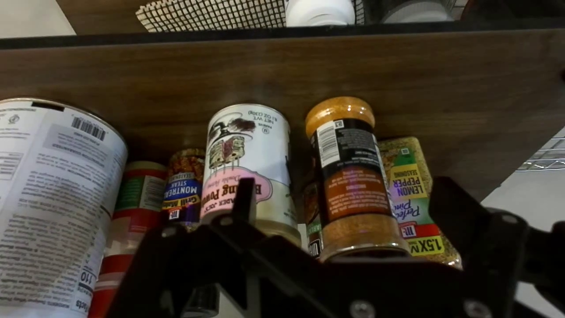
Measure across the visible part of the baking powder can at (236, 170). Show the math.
Physical size ≈ 6.0 cm
Edges: (204, 168), (289, 175)
Size in the image = sqrt((289 - 204)^2 + (175 - 168)^2) = 85 px
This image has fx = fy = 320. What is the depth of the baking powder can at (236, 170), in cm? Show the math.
Distance from the camera = focal length * physical size / size in the image = 320 * 6.0 / 85 = 22.6 cm
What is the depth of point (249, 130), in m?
0.227
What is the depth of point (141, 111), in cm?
24.2
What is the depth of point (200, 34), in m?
0.197
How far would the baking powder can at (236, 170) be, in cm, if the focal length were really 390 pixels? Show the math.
Distance from the camera = focal length * physical size / size in the image = 390 * 6.0 / 85 = 27.5 cm
